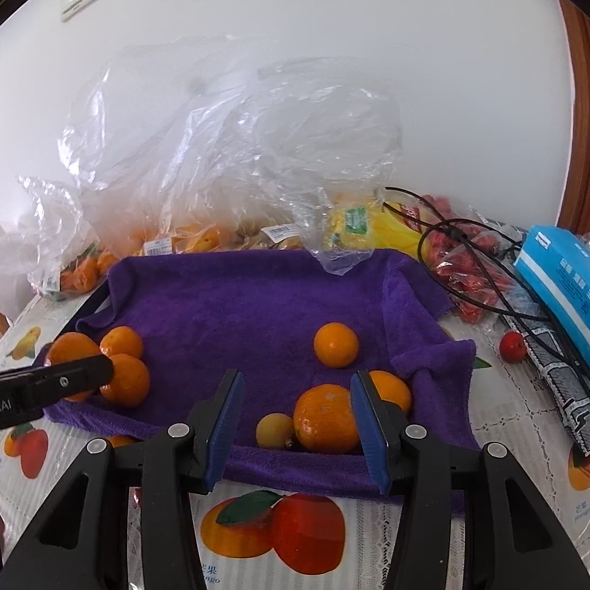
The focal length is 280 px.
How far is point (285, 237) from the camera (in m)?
0.300
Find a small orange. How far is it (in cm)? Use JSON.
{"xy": [336, 344], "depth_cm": 19.5}
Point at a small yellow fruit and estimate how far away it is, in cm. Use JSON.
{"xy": [274, 430], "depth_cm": 15.2}
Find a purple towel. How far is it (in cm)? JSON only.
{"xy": [205, 314], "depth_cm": 26.7}
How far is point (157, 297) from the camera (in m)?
0.299
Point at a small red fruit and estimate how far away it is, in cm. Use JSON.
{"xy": [512, 349], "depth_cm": 18.3}
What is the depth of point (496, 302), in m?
0.209
